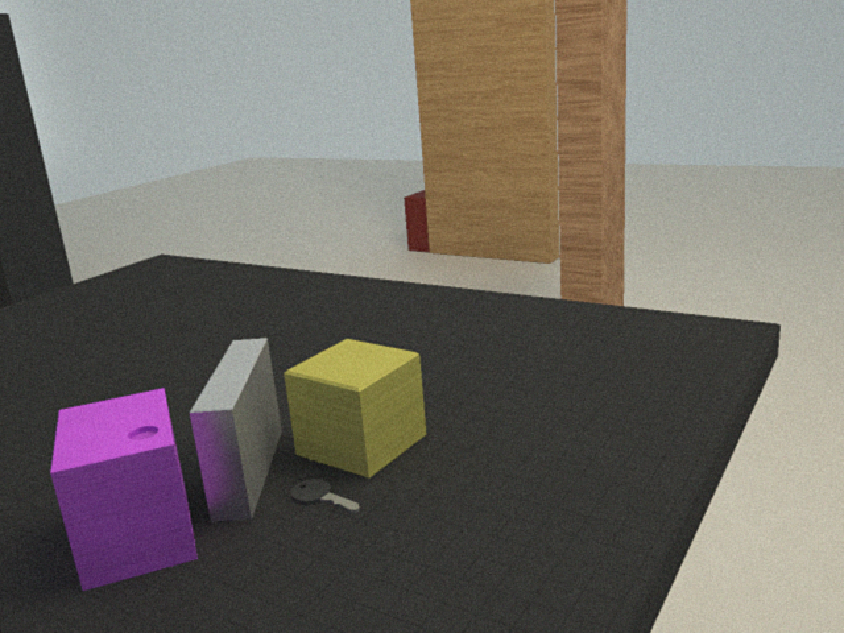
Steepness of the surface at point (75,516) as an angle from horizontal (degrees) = 90 degrees
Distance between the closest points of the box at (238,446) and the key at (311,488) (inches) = 0.7 inches
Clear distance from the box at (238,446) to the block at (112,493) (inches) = 0.4 inches
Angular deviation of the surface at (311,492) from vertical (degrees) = 90 degrees
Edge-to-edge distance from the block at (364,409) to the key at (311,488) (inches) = 0.6 inches
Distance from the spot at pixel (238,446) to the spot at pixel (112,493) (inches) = 2.5 inches
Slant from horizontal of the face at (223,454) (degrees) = 90 degrees
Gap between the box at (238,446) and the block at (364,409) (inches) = 0.6 inches
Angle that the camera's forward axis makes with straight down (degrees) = 70 degrees
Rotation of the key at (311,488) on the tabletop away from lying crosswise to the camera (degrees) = 37 degrees
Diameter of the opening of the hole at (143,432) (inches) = 0.6 inches
